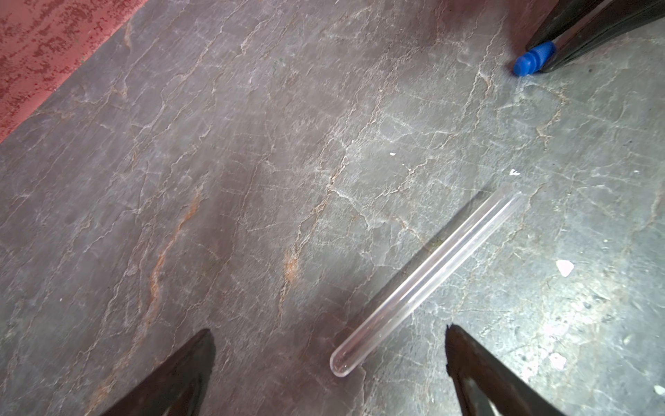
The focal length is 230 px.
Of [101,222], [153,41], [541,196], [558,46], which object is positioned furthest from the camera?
[153,41]

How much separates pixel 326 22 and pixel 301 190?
15.9cm

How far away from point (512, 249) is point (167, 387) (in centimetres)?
18.1

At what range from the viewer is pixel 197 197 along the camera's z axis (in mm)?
198

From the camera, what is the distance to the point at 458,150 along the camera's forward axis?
6.60 inches

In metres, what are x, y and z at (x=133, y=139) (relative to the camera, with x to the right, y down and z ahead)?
(-0.194, -0.062, 0.229)

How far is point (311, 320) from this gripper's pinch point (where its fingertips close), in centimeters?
6.6

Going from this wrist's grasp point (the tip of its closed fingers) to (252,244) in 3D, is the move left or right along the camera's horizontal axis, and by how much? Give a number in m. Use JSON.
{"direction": "left", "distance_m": 0.060}

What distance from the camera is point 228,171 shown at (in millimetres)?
199

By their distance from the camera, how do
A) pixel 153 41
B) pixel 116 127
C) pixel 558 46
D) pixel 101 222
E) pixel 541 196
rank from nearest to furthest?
pixel 541 196
pixel 558 46
pixel 101 222
pixel 116 127
pixel 153 41

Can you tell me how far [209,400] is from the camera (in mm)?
155

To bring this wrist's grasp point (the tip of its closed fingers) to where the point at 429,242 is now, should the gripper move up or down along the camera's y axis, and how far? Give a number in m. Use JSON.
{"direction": "up", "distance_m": 0.028}

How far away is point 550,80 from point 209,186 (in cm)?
27.3

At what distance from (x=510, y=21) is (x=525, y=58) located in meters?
0.048

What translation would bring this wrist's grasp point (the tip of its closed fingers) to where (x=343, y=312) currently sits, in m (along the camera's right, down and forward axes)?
(0.008, 0.015, 0.059)

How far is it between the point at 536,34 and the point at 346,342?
9.16 inches

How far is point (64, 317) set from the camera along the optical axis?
192 millimetres

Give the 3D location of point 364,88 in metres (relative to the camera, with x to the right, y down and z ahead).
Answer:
(0.028, -0.092, 0.195)

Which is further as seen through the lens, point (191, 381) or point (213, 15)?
point (213, 15)

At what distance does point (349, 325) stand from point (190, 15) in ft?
1.115

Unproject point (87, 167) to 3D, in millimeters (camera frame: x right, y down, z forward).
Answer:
(-241, -36, 230)

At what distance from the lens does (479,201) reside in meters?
0.156

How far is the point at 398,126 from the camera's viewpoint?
18.1 centimetres

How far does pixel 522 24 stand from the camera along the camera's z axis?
183 millimetres

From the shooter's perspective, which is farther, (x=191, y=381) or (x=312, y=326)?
(x=312, y=326)

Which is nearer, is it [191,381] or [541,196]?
[191,381]

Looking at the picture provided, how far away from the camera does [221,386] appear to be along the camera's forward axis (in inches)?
6.15
